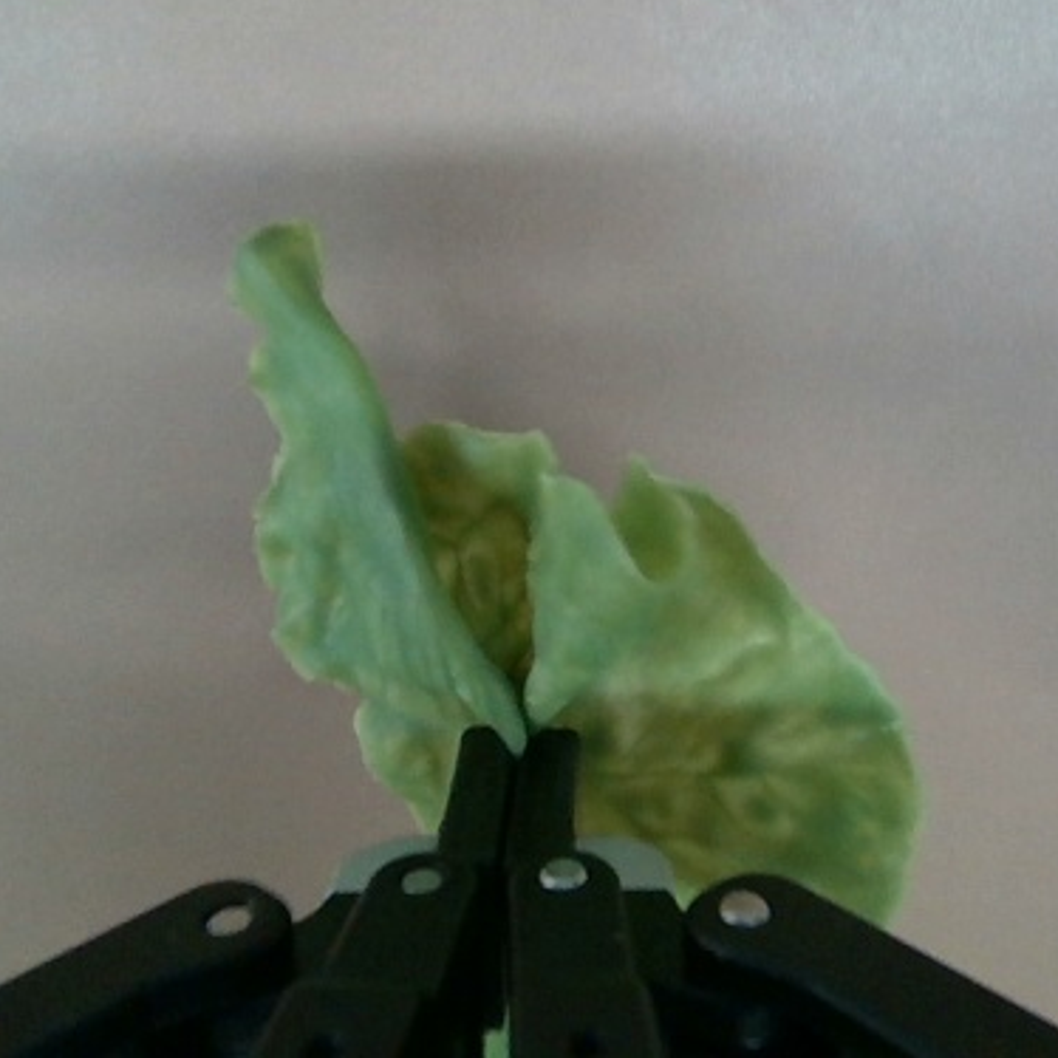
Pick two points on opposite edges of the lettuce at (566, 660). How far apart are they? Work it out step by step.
Real span: about 10.7 cm
Edge pixels: (276, 465), (900, 885)
Span in pixels = sqrt((900 - 276)^2 + (885 - 465)^2) = 752 px
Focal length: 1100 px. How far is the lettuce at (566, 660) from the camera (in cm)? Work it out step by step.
Depth = focal length * real span / span in pixels = 1100 * 10.7 / 752 = 15.7 cm
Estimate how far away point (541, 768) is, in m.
0.144
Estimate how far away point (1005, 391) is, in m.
0.292
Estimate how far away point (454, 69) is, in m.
0.287
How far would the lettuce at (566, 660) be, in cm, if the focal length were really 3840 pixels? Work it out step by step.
Depth = focal length * real span / span in pixels = 3840 * 10.7 / 752 = 54.6 cm
